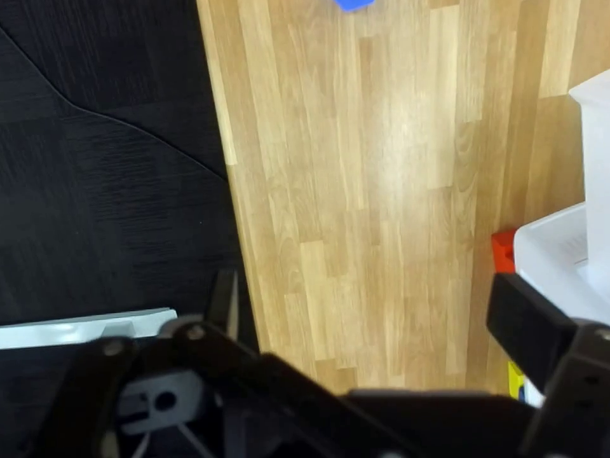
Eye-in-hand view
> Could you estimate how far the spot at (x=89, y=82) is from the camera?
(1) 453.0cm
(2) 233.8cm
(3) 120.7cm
3
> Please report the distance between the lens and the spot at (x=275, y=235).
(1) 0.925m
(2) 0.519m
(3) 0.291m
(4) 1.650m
2
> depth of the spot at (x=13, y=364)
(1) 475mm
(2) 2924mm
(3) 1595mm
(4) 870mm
3
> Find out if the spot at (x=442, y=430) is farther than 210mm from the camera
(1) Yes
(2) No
2
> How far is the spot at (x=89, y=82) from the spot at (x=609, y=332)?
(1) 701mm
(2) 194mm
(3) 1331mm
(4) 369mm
3
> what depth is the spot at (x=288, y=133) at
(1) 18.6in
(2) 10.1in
1
